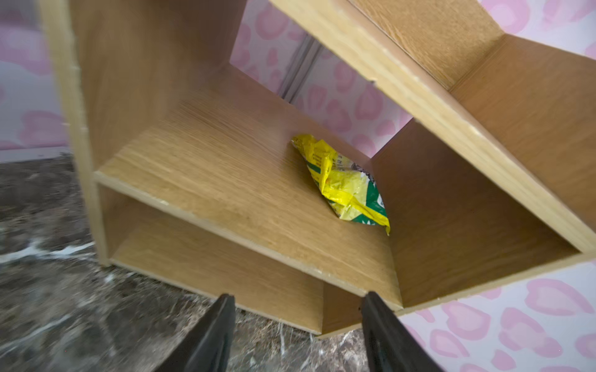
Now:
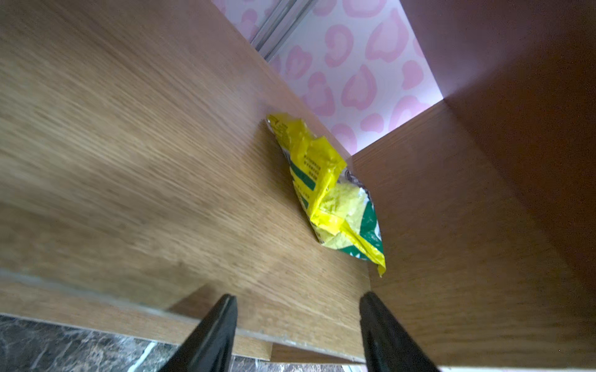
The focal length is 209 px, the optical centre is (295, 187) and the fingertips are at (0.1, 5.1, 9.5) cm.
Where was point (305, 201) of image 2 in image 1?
[318, 182]
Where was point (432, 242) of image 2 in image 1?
[434, 207]
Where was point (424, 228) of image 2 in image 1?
[428, 199]
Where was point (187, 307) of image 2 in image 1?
[253, 238]
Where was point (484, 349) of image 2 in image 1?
[475, 274]
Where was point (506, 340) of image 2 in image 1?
[491, 262]
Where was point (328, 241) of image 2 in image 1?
[343, 214]
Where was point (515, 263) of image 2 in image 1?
[495, 205]
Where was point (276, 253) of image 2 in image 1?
[304, 220]
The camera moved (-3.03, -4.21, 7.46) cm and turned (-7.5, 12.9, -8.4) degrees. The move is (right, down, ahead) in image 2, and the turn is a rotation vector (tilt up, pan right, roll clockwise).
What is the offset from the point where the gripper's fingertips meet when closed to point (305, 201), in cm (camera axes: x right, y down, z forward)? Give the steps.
Match in image 1: (318, 182)
Lens distortion: small
Corrected for the turn = (318, 182) rotated by (7.5, -12.9, 8.4) degrees = (273, 154)
Parallax in y = 154 - 201 = -47 px
Pixels from centre = 154 - 187 = -33 px
Depth = (focal length × move down - pixels from centre × move ahead) / parallax = (209 × (-4.21) - (-33) × 7.46) / (-47) = (-879.89 - (-246.18)) / (-47) = -633.71 / (-47) = 13.5 cm
Right of the camera = (x - centre x) × depth / focal length = (305 - 295) × 13.5 / 209 = 0.6 cm
Down from the camera = (y - centre y) × depth / focal length = (201 - 187) × 13.5 / 209 = 0.9 cm
From the fingertips = (right, down, depth) - fingertips = (0.6, 0.9, 13.5) - (0.1, 5.1, 9.5) = (0.5, -4.2, 4.0) cm
Is that point where the fingertips would close? no
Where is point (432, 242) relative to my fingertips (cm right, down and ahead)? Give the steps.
Match in image 1: (434, 207)
Lens distortion: small
Corrected for the turn = (434, 207) rotated by (7.5, -12.9, 8.4) degrees = (371, 193)
Parallax in x = 371 - 432 = -61 px
Pixels from centre = 371 - 295 = 76 px
Depth = (focal length × move right - pixels from centre × move ahead) / parallax = (209 × (-3.03) - 76 × 7.46) / (-61) = (-633.27 - 566.96) / (-61) = -1200.23 / (-61) = 19.7 cm
Right of the camera ≈ 12.9 cm
Down from the camera ≈ 4.9 cm
From the fingertips = (right, down, depth) - fingertips = (12.9, 4.9, 19.7) - (0.1, 5.1, 9.5) = (12.8, -0.2, 10.2) cm
Is that point where the fingertips would close? no
